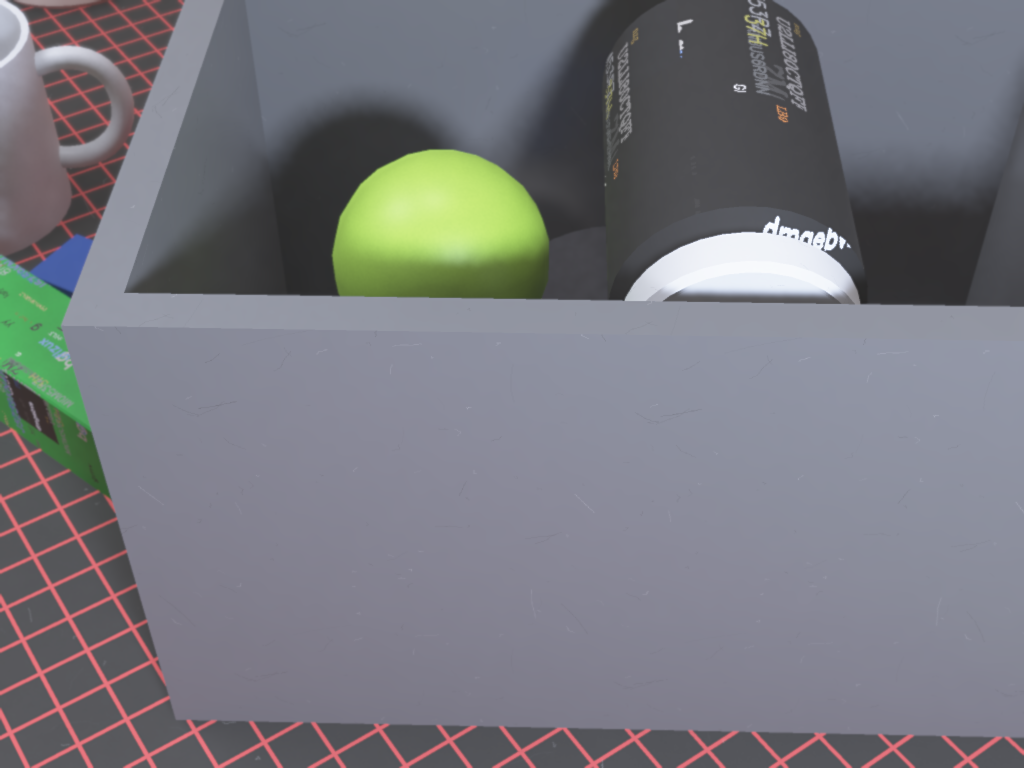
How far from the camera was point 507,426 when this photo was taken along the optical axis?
366 millimetres

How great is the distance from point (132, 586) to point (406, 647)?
0.404 feet

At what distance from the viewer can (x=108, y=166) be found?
685mm

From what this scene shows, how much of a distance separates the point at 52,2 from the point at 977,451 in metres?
0.605

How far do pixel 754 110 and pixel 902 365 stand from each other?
91 mm

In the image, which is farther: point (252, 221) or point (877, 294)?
point (877, 294)

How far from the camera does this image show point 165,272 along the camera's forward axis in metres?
0.393

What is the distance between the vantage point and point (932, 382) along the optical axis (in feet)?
1.152

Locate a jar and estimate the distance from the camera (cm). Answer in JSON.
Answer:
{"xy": [724, 161], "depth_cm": 38.2}

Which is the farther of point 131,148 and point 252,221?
point 252,221

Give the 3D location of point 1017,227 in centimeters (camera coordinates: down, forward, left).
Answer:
(-5.7, 51.7, -18.3)

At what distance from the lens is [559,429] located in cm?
36.6

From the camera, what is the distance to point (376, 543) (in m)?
0.399

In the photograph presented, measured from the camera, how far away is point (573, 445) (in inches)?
14.56

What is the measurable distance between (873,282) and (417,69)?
0.661 feet

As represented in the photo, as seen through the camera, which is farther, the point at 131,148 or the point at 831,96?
the point at 831,96

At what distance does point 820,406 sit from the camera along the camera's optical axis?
35.8 centimetres

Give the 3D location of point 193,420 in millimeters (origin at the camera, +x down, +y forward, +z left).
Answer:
(9, 367, 82)
